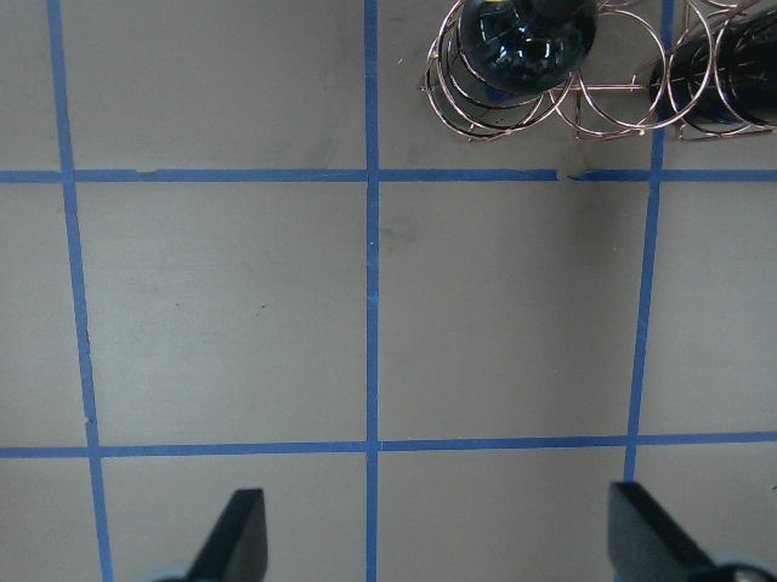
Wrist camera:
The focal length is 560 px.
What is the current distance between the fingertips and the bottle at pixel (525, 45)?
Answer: Around 22.2cm
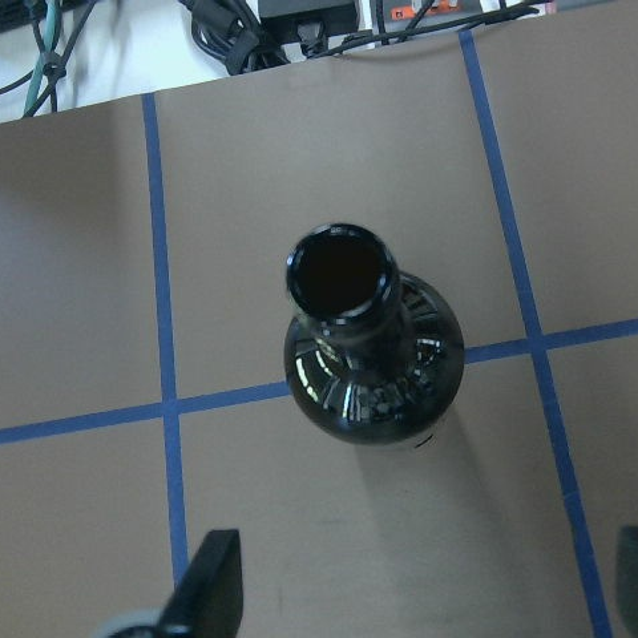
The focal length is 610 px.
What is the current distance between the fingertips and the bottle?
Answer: Around 5.4cm
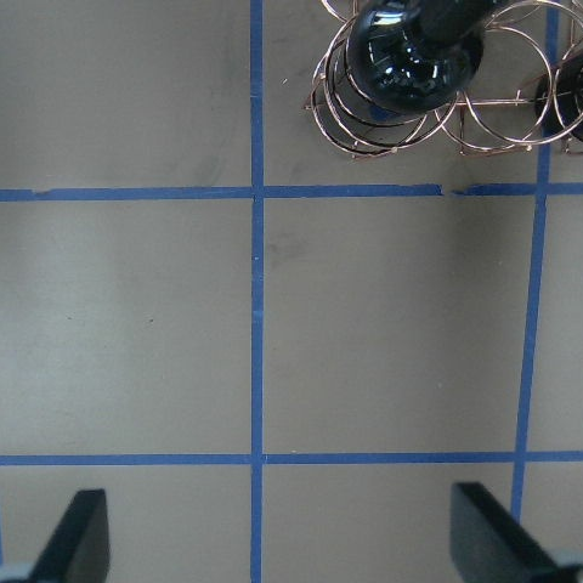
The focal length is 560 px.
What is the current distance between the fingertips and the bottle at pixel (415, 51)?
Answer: Around 22.8cm
